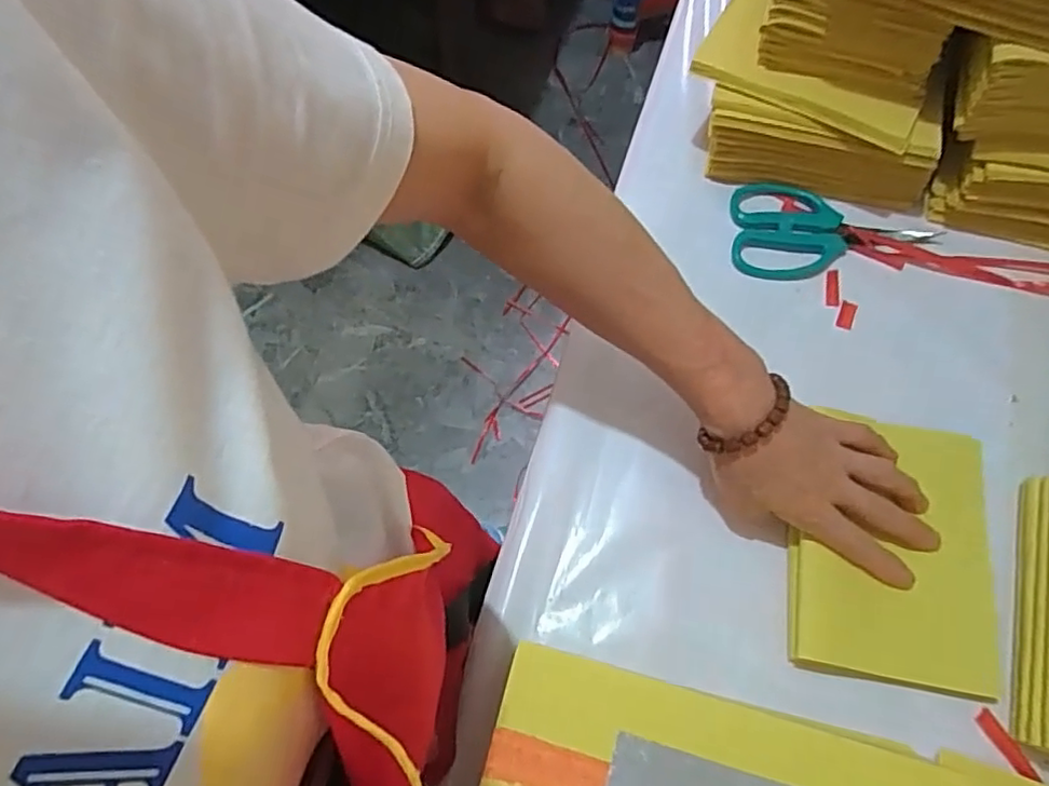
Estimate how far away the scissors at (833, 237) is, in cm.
50.0
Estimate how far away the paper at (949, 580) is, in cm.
40.4
